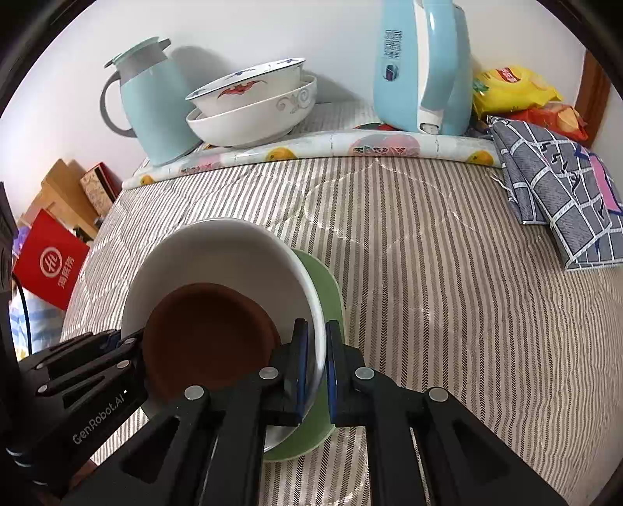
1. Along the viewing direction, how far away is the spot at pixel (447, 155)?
I'd say 227 mm.
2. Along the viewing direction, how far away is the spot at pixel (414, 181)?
I'd say 231 mm.
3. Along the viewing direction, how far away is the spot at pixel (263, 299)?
I'd say 136 mm.
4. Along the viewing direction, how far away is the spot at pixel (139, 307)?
I'd say 117 mm.
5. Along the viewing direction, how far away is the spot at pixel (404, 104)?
I'd say 232 mm.
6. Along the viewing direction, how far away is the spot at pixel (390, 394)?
I'd say 65 mm.
